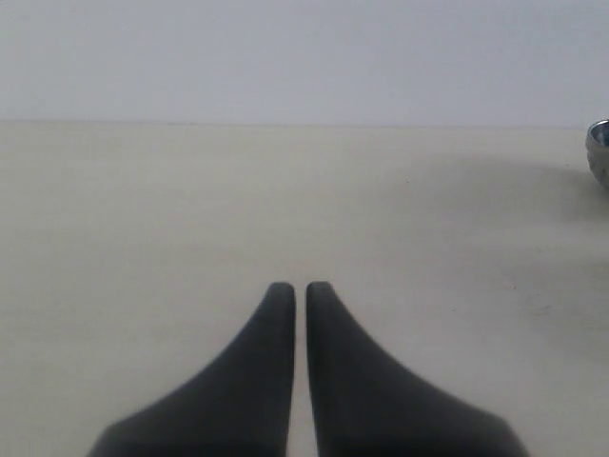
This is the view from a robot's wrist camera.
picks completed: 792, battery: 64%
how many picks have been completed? 792 picks
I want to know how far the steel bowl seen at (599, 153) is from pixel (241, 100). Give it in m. 0.441 metres
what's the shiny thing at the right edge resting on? the shiny, rounded metallic thing is on the pale tabletop.
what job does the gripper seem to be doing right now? can't tell, its jaws look empty
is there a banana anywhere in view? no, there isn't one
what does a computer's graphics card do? it handles the work of drawing images and video for the screen.
